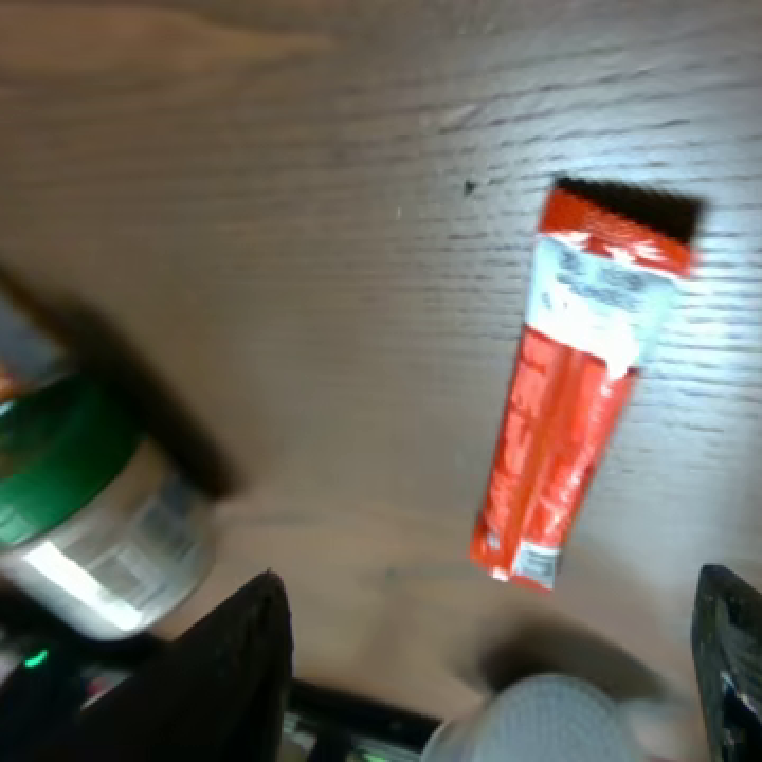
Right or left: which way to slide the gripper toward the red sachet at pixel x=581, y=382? Right.
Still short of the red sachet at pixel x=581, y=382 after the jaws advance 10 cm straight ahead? No.
